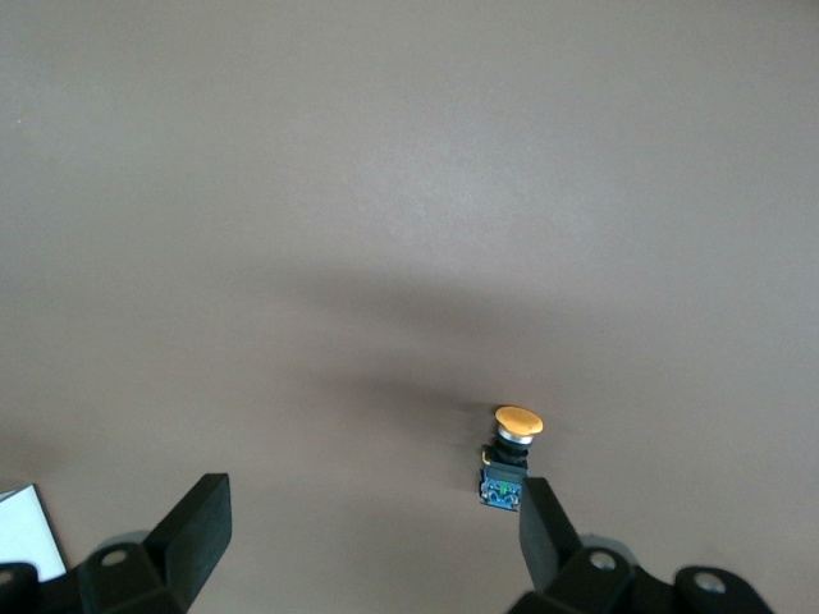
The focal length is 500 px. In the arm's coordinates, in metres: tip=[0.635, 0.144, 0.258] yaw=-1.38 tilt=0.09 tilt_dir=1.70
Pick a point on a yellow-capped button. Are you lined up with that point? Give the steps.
Yellow-capped button: at (518, 421)
Where the gripper would land: (423, 346)
Gap right in the image ≈ 0.078 m
Gap up in the image ≈ -0.058 m
Image right, in the arm's axes = (cos(yaw), sin(yaw)) = (cos(-1.38), sin(-1.38)) = (0.190, -0.982)
Image up, in the arm's axes = (-sin(yaw), cos(yaw)) = (0.982, 0.190)
Move = gap right × image right + gap up × image up = 0.078 × (0.190, -0.982) + (-0.058) × (0.982, 0.190) = (-0.042, -0.088) m
Goal = tip + move = (0.635, 0.144) + (-0.042, -0.088) = (0.593, 0.056) m
Distance to move = √((-0.042)² + (-0.088)²) = 0.098 m
Lined up (within 0.02 m)? 0.098 ≥ 0.02, so no
